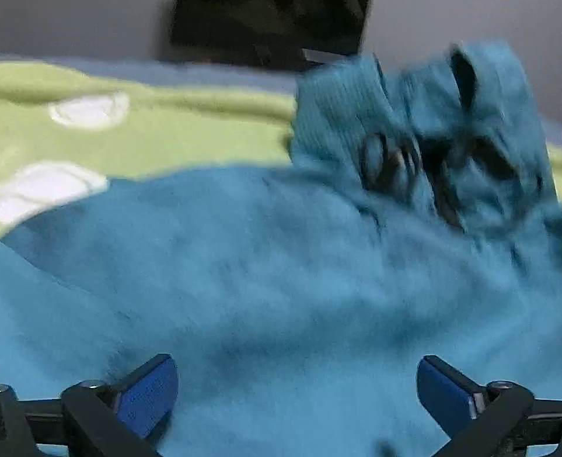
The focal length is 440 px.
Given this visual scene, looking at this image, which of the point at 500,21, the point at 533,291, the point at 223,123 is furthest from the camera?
the point at 500,21

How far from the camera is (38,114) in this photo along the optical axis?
0.48 m

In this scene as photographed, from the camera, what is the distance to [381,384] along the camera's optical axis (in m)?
0.20

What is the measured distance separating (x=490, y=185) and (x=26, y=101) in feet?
1.91

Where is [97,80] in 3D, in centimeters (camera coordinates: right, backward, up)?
(-26.7, -56.7, 21.6)

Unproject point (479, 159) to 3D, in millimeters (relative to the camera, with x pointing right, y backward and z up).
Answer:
(205, -414, 73)

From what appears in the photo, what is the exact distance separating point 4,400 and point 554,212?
1.507ft

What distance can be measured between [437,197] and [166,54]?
5.794ft

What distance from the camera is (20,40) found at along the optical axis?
1836 mm

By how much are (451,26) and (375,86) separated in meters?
1.56

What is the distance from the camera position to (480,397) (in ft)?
0.32

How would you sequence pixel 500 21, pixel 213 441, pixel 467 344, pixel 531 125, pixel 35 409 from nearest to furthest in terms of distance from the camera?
pixel 35 409 < pixel 213 441 < pixel 467 344 < pixel 531 125 < pixel 500 21

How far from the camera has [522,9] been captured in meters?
1.57

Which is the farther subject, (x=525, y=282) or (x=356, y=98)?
(x=356, y=98)

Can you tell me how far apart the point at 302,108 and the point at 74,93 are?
1.027ft

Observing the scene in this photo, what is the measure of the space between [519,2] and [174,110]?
5.949ft

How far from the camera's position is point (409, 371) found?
20.7 cm

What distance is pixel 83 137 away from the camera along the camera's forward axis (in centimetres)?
42.9

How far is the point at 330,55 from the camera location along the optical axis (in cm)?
170.0

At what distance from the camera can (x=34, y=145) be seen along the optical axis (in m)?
0.39

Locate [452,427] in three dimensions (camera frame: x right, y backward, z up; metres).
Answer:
(0.048, -0.107, -0.056)

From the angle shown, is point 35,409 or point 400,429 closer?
point 35,409
